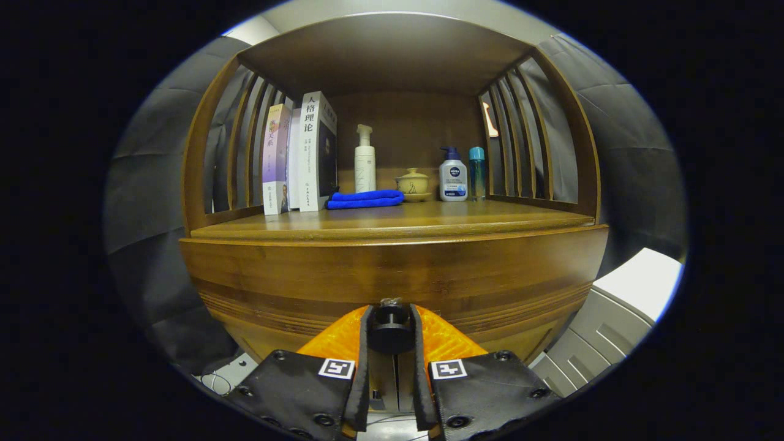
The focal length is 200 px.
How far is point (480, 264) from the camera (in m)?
0.153
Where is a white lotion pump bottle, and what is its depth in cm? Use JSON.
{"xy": [453, 174], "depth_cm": 40.3}
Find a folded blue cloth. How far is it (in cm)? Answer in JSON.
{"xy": [365, 199], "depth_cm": 34.3}
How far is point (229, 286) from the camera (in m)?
0.154
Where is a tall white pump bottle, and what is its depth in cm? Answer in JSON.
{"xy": [365, 160], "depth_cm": 38.0}
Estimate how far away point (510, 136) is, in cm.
33.3
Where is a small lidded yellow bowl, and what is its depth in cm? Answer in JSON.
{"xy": [414, 184], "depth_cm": 40.3}
